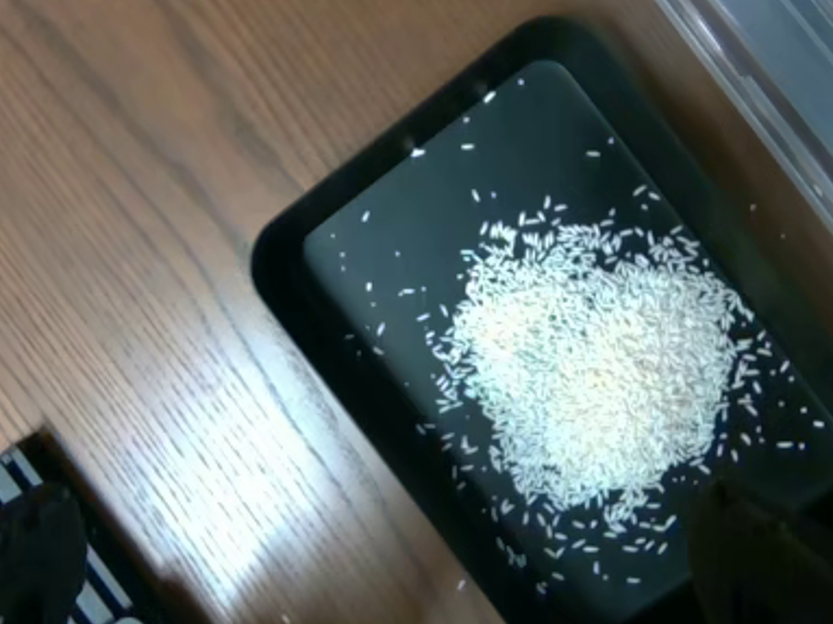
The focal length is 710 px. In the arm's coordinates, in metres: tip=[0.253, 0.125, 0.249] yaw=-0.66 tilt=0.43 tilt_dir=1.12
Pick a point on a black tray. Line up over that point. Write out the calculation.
Black tray: at (536, 129)
Going straight down, the gripper lands at: (427, 315)
Error right in the image ~ 0.051 m
Error up in the image ~ 0.092 m
Image right, in the arm's axes = (cos(yaw), sin(yaw)) = (cos(-0.66), sin(-0.66)) = (0.790, -0.613)
Image up, in the arm's axes = (-sin(yaw), cos(yaw)) = (0.613, 0.790)
Move = error right * image right + error up * image up = 0.051 * (0.790, -0.613) + 0.092 * (0.613, 0.790) = (0.097, 0.041) m
Target = tip + move = (0.253, 0.125) + (0.097, 0.041) = (0.350, 0.166) m
Distance to move = sqrt(0.097**2 + 0.041**2) = 0.105 m
Already lined up (within 0.02 m)? 0.105 >= 0.02, so no
